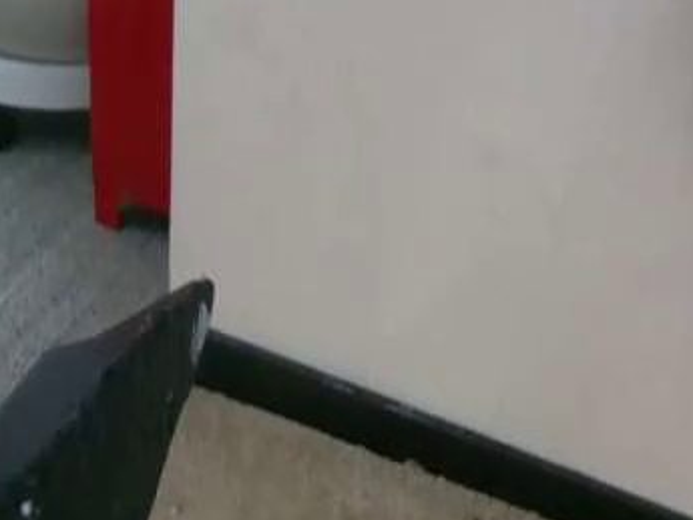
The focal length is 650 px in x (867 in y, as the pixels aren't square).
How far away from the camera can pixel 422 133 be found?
532 millimetres

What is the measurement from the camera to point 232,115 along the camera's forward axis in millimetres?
576

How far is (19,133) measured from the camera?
0.980 meters

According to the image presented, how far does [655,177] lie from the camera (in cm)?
48.8

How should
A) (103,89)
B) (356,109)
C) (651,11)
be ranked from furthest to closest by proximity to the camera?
(103,89) > (356,109) > (651,11)

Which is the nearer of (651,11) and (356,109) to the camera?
(651,11)

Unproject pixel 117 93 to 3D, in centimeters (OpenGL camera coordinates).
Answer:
(-26.0, 14.2, -78.1)

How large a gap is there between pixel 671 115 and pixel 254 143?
0.341 meters

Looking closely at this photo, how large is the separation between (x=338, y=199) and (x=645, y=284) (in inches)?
10.49

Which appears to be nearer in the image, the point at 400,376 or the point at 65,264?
the point at 400,376

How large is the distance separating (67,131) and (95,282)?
30.0cm

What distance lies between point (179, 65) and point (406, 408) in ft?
1.024

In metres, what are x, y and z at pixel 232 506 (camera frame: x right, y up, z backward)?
(-0.102, -0.167, -0.589)

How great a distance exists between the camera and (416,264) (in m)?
0.576

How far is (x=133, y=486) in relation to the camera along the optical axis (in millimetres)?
98

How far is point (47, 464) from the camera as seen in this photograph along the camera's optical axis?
80 millimetres

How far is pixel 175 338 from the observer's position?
0.114m

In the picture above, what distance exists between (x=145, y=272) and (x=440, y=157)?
43.1 centimetres

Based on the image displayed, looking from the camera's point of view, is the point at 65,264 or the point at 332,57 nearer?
the point at 332,57

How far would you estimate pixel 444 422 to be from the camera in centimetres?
62.5

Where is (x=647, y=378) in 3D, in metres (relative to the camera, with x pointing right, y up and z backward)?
(0.267, -0.078, -0.547)

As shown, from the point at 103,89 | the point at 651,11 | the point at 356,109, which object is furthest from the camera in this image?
the point at 103,89

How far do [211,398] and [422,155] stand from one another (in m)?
0.295
